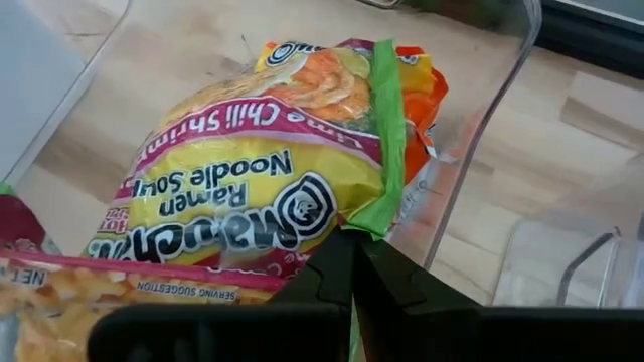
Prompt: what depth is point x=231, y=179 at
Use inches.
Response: 4.3

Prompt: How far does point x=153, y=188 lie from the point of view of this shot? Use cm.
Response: 11.6

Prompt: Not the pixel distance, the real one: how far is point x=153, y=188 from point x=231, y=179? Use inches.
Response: 1.2

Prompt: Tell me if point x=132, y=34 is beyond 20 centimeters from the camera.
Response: Yes.

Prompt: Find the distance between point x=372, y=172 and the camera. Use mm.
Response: 108

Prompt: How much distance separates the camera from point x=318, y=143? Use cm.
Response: 11.0

